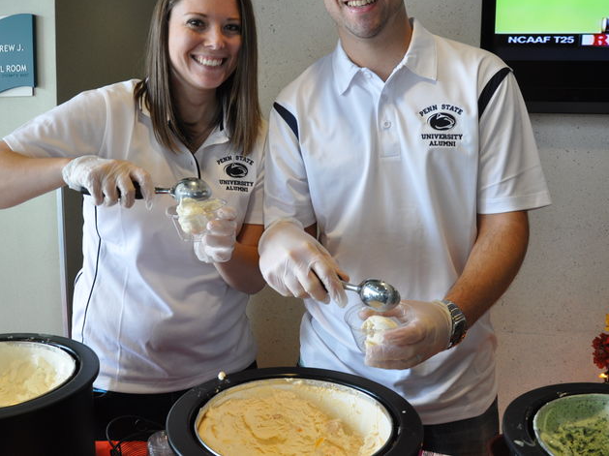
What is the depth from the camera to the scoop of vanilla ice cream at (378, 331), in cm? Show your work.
Opposite edges: (365, 345), (396, 318)
Physical size parallel to the image plane ≈ 7.1 cm
Size in the image = √((396 − 365)² + (345 − 318)²) = 41 px
Focal length ≈ 610 px
Distance = focal length × physical size ÷ size in the image = 610 × 7.1 ÷ 41 = 105.6 cm
